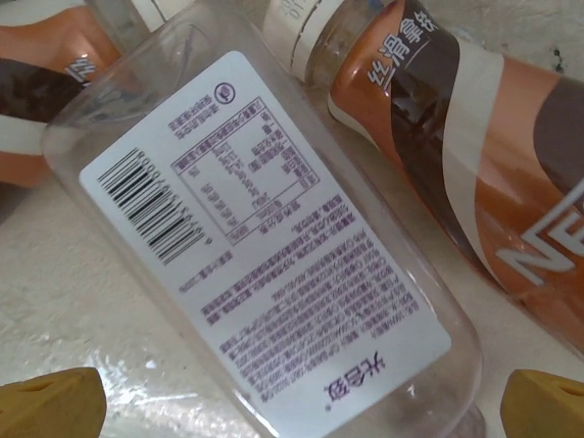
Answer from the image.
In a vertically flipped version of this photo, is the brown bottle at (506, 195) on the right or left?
Right.
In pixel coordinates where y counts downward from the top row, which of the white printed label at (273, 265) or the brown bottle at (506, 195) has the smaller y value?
The brown bottle.
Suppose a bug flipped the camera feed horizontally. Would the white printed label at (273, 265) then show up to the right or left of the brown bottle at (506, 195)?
Right.
